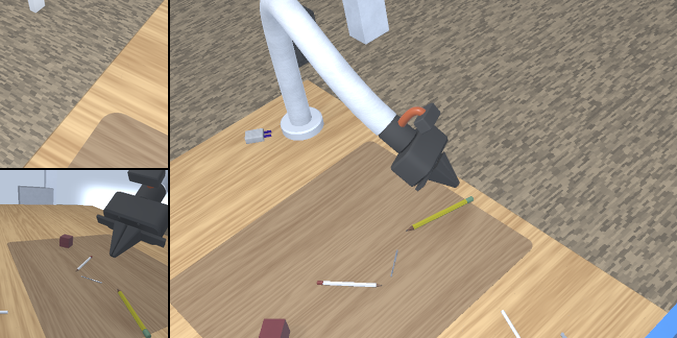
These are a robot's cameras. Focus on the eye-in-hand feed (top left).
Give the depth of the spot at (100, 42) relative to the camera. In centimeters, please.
149.6 centimeters
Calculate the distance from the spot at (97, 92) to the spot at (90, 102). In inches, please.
0.5 inches
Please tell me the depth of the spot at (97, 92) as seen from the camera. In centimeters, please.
30.3 centimeters
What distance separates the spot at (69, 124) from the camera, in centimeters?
28.1 centimeters
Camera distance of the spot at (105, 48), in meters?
1.469 meters
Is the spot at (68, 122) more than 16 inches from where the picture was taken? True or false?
False
